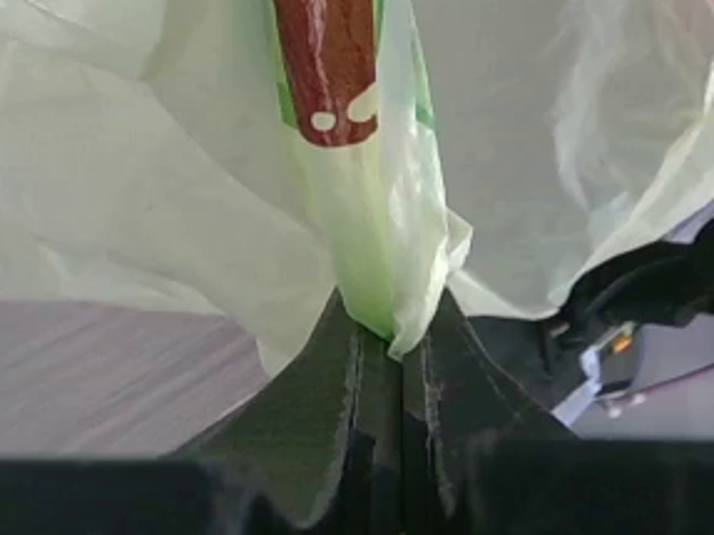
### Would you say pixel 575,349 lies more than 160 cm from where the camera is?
No

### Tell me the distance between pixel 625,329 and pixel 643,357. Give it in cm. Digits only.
4.3

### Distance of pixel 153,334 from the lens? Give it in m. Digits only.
0.447

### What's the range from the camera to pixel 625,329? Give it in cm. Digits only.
76.9

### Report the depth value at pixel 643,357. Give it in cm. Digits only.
79.7

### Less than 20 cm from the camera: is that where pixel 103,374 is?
No

